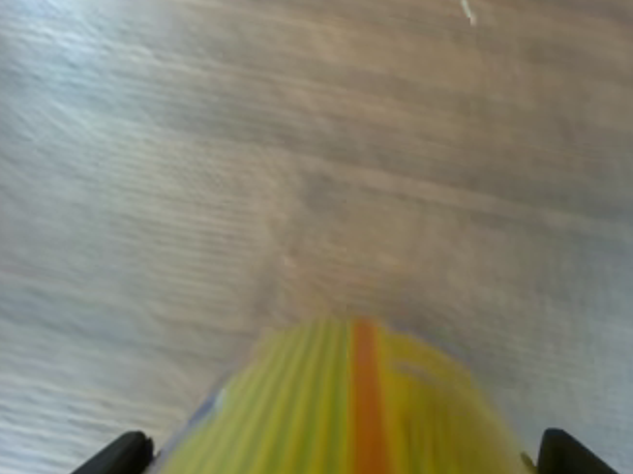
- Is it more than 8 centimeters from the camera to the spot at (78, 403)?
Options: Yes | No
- Yes
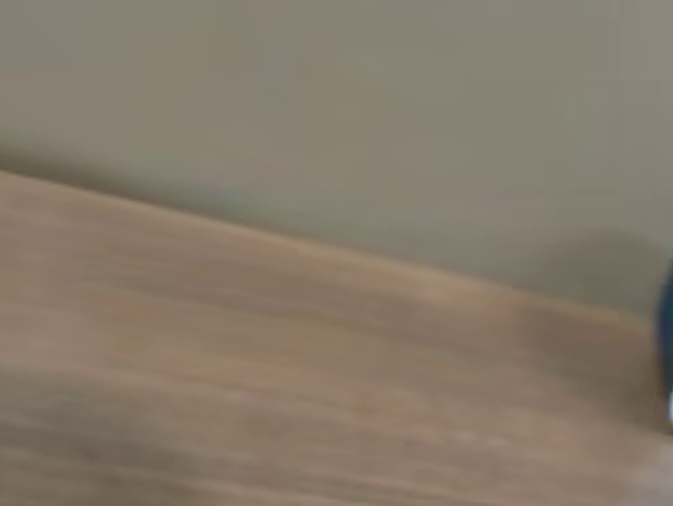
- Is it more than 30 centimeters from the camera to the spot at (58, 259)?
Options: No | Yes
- Yes
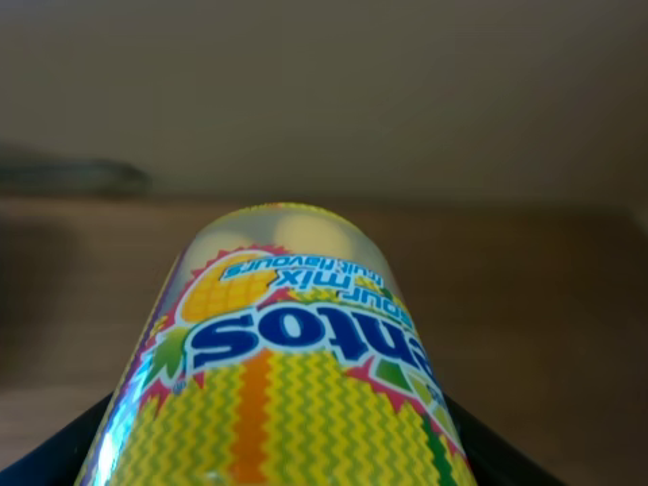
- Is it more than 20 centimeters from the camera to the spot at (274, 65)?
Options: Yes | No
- Yes
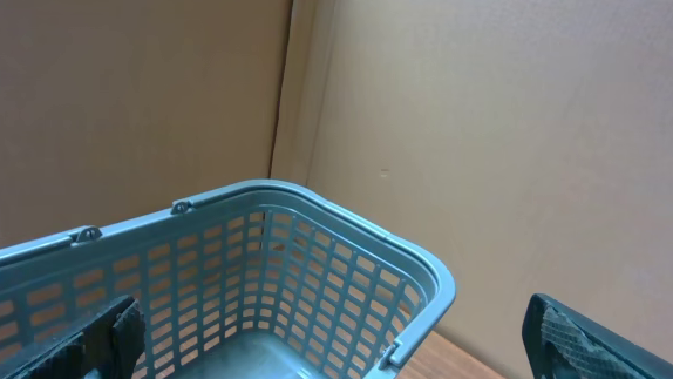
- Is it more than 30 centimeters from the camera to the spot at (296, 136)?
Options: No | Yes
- Yes
